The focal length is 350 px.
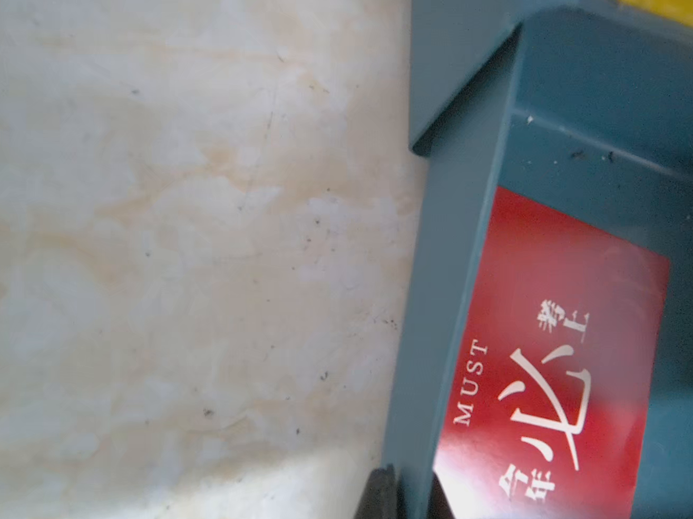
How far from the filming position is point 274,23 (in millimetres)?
121

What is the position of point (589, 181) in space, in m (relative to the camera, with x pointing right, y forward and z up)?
(0.089, 0.120, 0.027)

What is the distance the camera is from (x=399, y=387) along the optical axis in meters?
0.11

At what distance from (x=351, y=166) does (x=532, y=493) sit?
119 millimetres

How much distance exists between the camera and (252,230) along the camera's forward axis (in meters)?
0.12

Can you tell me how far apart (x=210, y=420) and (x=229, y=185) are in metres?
0.07

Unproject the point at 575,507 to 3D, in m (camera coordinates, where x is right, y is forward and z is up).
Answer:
(0.079, 0.109, -0.080)

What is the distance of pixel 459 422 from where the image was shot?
0.345ft

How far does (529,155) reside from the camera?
0.12 m

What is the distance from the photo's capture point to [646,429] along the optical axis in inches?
4.68

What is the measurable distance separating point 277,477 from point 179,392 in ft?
0.13

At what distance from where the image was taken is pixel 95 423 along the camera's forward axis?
105mm

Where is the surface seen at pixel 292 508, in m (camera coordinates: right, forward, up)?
(-0.017, 0.113, -0.075)

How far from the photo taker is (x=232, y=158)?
0.12 metres

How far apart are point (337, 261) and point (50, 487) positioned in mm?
96

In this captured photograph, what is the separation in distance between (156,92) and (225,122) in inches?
0.77

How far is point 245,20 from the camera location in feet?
0.39

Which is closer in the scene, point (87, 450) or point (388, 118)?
point (87, 450)

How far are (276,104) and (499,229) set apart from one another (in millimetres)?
82
